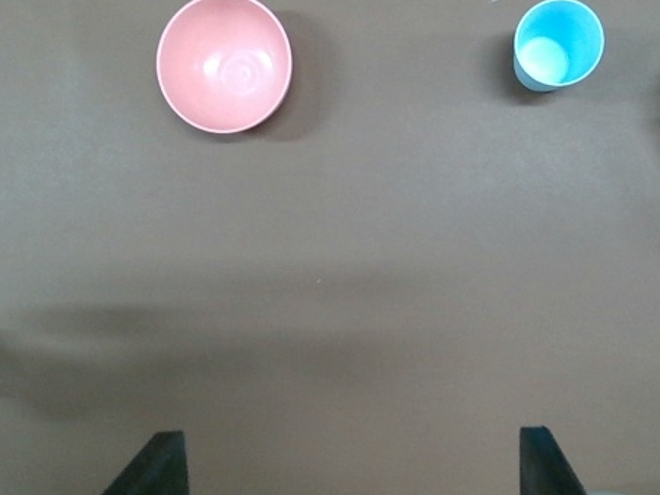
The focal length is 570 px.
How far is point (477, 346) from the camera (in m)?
0.590
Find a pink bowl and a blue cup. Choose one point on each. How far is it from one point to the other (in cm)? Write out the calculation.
Pink bowl: pixel (224, 51), depth ~ 57.7 cm
Blue cup: pixel (559, 35), depth ~ 54.8 cm
Offset in the image plane ~ 33.4 cm
Depth offset = 57.7 - 54.8 = 2.9 cm
Distance = sqrt(offset in the image plane**2 + depth offset**2) = sqrt(33.4**2 + 2.9**2) = 33.5 cm
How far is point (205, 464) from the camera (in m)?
0.620
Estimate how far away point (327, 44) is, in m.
0.587
